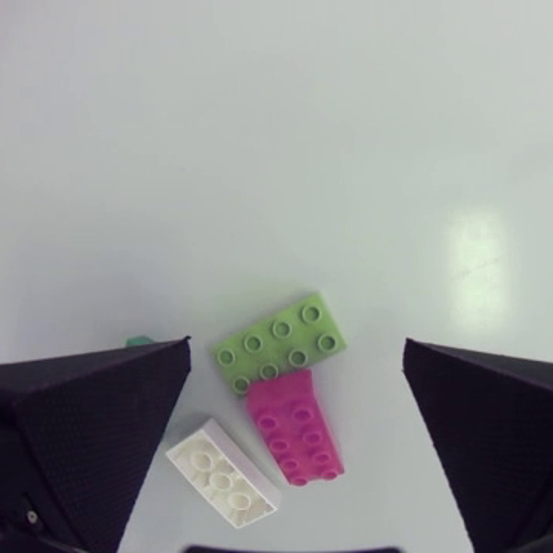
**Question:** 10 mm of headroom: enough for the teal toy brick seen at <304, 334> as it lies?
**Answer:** Nope

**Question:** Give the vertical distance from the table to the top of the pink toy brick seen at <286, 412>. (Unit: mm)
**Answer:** 37 mm

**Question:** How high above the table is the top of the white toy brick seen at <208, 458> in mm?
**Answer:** 23 mm

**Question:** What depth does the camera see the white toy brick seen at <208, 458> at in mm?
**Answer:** 162 mm

